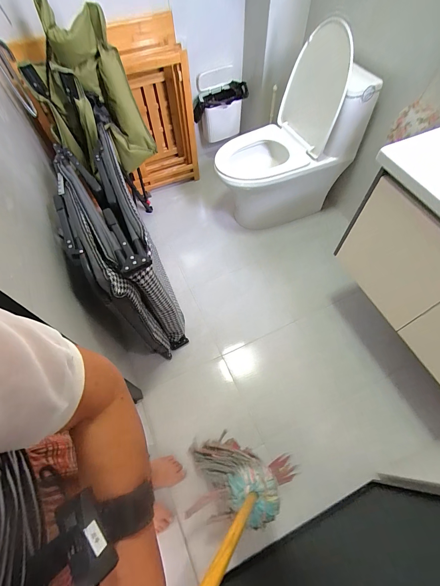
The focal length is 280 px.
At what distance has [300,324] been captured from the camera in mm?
1386

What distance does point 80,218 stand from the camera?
89.0 centimetres

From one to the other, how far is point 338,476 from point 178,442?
630 mm

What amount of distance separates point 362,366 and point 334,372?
14.2 centimetres

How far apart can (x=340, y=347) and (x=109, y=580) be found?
49.29 inches

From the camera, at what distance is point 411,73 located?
1174 millimetres

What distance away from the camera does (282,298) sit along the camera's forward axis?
1.46m

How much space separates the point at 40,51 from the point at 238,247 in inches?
51.04

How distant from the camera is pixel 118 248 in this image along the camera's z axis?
0.83 meters

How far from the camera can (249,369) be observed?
1.31 m

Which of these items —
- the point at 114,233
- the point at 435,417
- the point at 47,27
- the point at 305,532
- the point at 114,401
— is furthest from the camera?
the point at 47,27

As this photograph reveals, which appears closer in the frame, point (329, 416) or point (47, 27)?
point (329, 416)

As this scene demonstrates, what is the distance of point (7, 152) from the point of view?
1.19 m

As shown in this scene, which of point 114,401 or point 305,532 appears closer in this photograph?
point 114,401

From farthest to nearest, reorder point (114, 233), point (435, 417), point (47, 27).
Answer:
point (47, 27) > point (435, 417) > point (114, 233)

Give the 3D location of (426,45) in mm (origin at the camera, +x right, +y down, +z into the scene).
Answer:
(801, -961, 1091)

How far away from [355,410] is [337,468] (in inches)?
9.45

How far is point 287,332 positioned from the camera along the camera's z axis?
136.8 centimetres

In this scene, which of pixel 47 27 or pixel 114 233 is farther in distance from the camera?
pixel 47 27

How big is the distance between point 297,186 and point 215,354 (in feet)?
3.26

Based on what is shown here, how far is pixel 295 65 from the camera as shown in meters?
1.40

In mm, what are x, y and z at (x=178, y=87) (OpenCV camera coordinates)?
(-256, -1260, 1720)

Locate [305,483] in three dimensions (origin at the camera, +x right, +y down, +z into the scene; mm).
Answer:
(321, 720, 1061)
